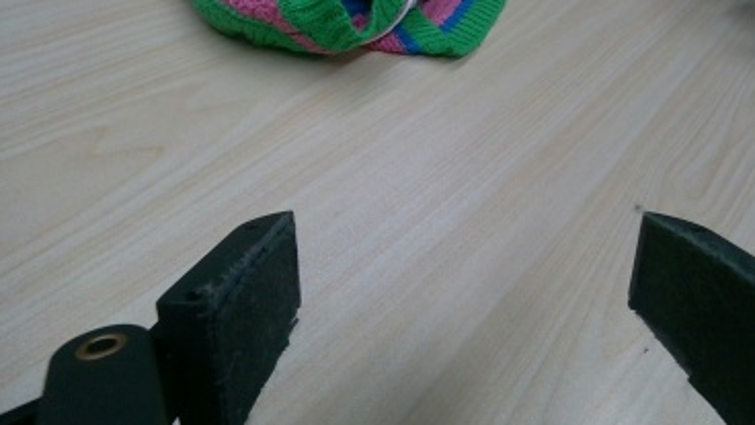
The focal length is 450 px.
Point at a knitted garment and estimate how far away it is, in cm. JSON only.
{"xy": [319, 9], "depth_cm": 18.3}
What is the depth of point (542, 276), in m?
0.165
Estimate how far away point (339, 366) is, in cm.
13.5
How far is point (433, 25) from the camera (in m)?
0.232
